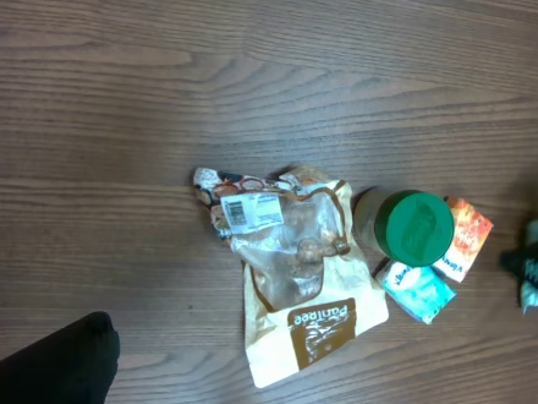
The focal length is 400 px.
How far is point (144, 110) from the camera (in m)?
0.358
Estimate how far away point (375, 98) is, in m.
0.409
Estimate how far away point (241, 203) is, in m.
0.343
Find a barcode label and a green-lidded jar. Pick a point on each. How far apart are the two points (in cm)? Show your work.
Barcode label: at (251, 208), depth ≈ 34.6 cm
Green-lidded jar: at (404, 219), depth ≈ 33.7 cm
Gap across the image ≈ 13.1 cm
Depth gap = 34.6 - 33.7 = 0.9 cm
Total distance = sqrt(gap across the image^2 + depth gap^2) = sqrt(13.1^2 + 0.9^2) = 13.1 cm
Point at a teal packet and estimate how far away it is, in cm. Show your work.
Location: (422, 294)
Edge pixels: (398, 304), (432, 270)
Apparent span = sqrt((432 - 398)^2 + (304 - 270)^2) = 48 px
Physical span ≈ 4.9 cm
Distance from the camera = focal length * physical span / apparent span = 400 * 4.9 / 48 = 40.8 cm
